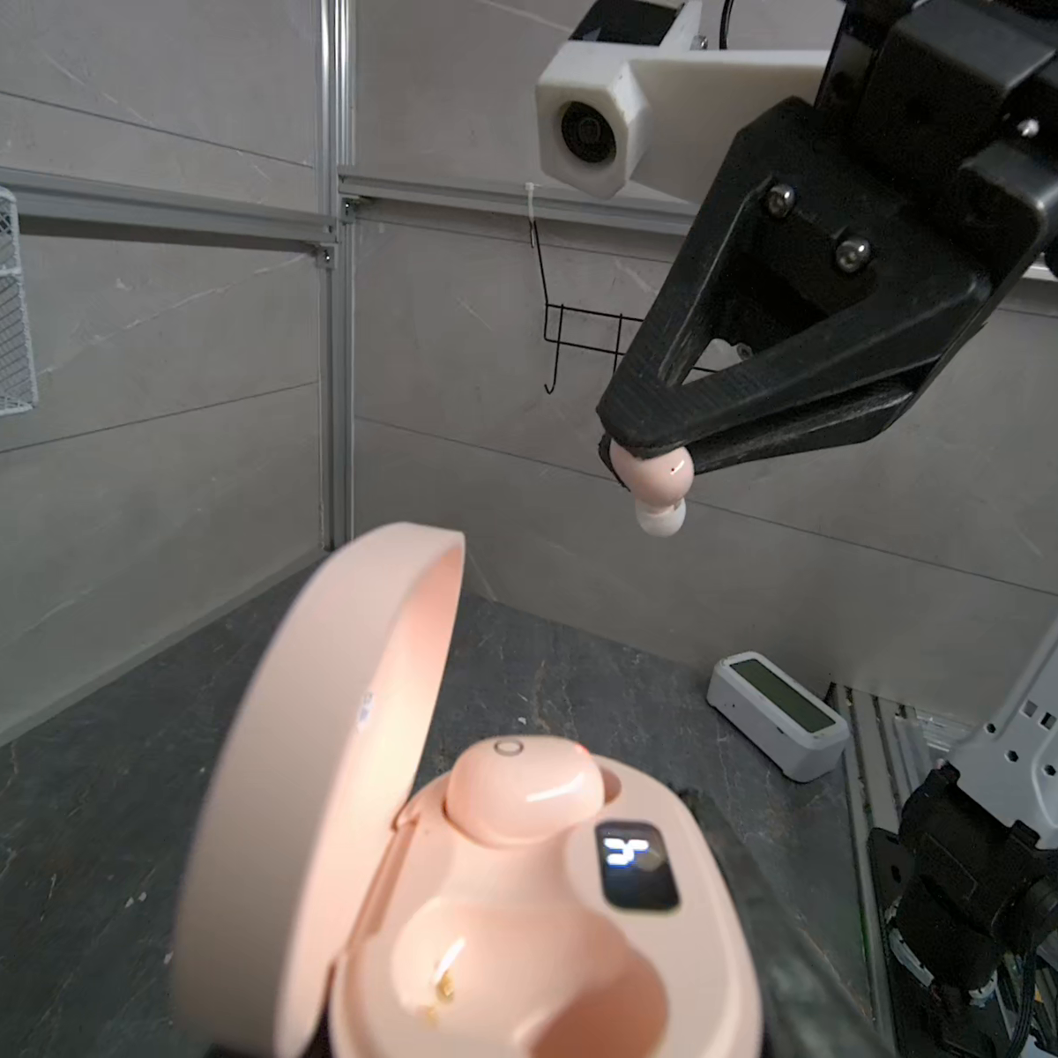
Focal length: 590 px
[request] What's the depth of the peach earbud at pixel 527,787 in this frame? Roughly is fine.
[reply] About 3 in
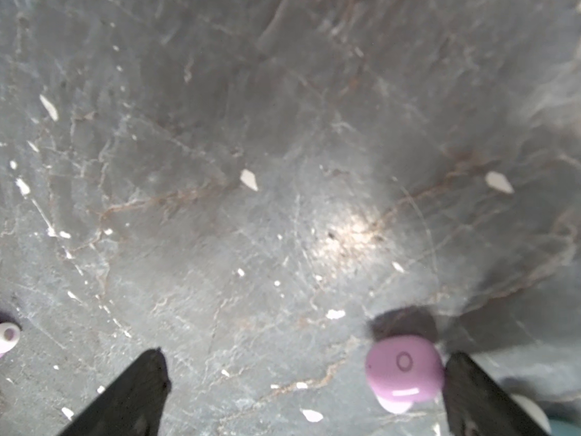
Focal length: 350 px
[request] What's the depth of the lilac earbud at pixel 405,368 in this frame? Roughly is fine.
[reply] About 4 in
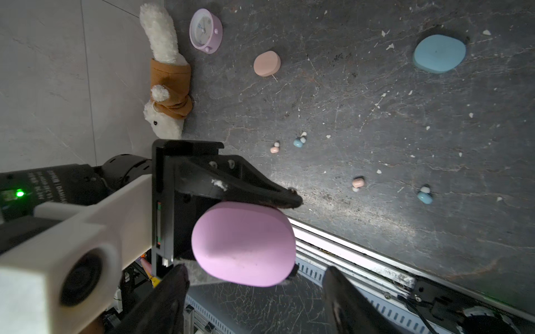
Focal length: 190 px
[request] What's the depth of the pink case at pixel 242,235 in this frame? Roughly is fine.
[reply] About 4 in
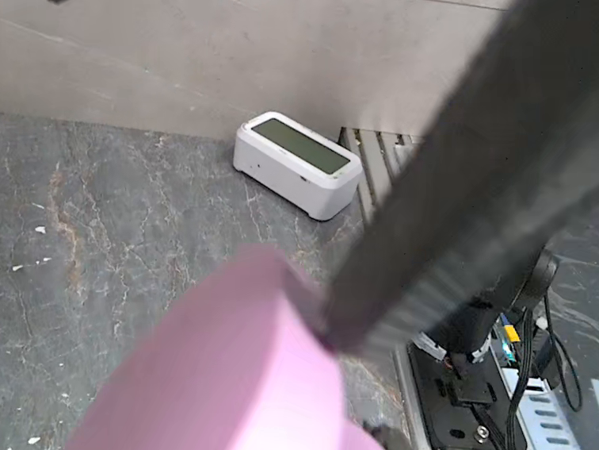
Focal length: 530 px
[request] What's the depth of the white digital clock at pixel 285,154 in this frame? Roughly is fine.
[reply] About 22 in
